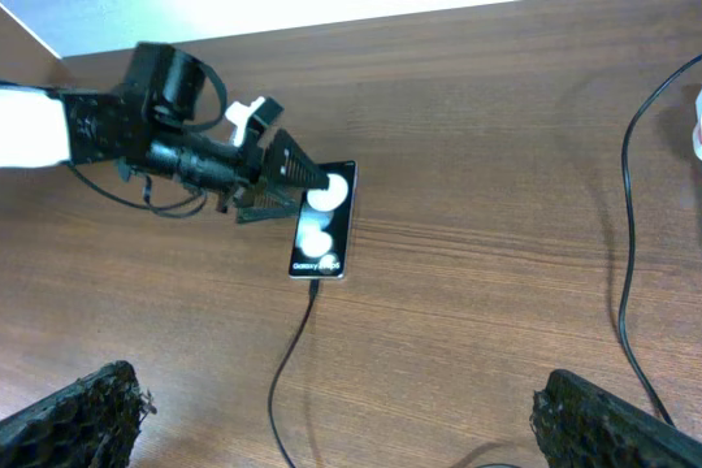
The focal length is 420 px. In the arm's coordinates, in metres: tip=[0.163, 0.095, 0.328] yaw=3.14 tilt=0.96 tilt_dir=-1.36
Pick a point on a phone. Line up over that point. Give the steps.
Phone: at (323, 229)
Going straight down, the gripper lands at: (456, 445)
Offset right in the picture ≈ -0.133 m
Offset up in the picture ≈ 0.244 m
Picture right, in the arm's axes = (cos(yaw), sin(yaw)) = (cos(3.14), sin(3.14)) = (-1.000, 0.002)
Picture up, in the arm's axes = (-sin(yaw), cos(yaw)) = (-0.002, -1.000)
Move = offset right * picture right + offset up * picture up = -0.133 * (-1.000, 0.002) + 0.244 * (-0.002, -1.000) = (0.133, -0.244) m
Goal = tip + move = (0.163, 0.095) + (0.133, -0.244) = (0.296, -0.149) m
Distance to move = sqrt(0.133^2 + (-0.244)^2) = 0.278 m
Already lined up (within 0.02 m)? 0.278 >= 0.02, so no
